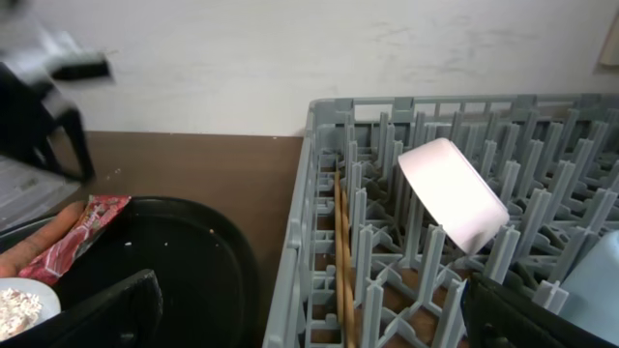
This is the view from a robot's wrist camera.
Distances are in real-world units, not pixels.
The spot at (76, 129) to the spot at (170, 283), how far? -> around 171 mm
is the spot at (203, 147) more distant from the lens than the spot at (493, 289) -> yes
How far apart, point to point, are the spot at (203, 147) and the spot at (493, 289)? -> around 603 mm
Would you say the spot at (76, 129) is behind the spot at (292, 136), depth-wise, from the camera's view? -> no
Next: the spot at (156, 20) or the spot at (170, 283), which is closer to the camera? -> the spot at (170, 283)
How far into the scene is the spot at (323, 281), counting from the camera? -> around 291 mm
